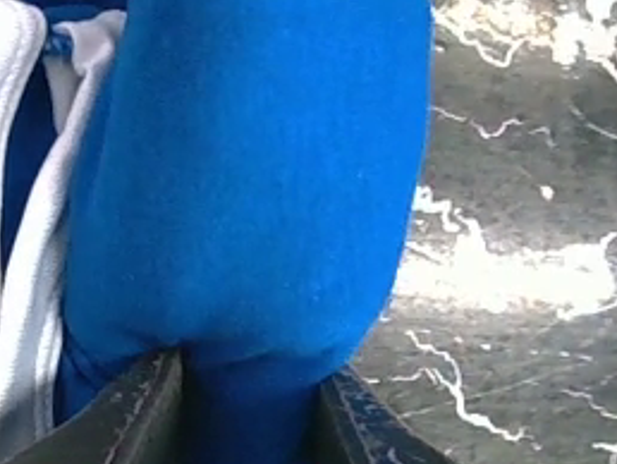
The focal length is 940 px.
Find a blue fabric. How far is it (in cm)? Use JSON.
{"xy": [252, 154], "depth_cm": 11.8}
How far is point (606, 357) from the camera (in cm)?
23.4
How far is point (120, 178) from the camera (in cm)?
12.1
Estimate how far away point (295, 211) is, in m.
0.12
